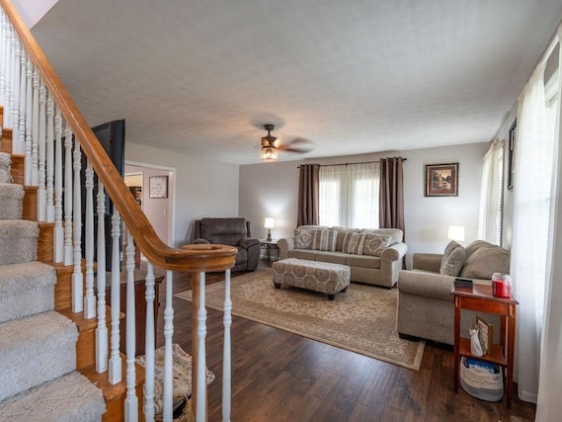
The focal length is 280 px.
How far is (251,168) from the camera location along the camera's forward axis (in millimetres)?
7254

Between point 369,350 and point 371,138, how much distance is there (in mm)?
3255

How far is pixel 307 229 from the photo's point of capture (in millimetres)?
5782

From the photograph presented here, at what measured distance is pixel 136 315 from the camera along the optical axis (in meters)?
1.72

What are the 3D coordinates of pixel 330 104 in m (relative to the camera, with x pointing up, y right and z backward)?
(1.16, 0.53, -3.08)

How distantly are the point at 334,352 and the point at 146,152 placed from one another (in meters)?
4.63

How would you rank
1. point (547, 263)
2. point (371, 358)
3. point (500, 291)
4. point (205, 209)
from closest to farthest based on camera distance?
point (547, 263) < point (500, 291) < point (371, 358) < point (205, 209)

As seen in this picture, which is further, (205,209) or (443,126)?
(205,209)

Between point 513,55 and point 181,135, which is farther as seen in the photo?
point 181,135

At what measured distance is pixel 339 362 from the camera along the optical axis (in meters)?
2.29

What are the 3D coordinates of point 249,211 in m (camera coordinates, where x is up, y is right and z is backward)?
(-0.02, -0.83, -7.28)

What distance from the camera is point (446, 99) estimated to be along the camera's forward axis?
298cm

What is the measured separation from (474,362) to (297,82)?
2569 millimetres

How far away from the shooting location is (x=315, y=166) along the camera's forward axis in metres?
6.22

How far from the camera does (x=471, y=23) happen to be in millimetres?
1752

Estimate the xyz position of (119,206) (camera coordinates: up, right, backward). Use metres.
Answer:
(0.02, -0.60, -1.01)

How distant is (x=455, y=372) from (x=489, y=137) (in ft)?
13.0

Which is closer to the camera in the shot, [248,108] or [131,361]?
[131,361]

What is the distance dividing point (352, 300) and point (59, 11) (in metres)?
3.95

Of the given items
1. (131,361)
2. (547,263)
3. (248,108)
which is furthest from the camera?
(248,108)

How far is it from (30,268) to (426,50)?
2.71 m

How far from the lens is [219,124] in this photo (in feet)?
12.4

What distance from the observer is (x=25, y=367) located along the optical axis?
3.20ft
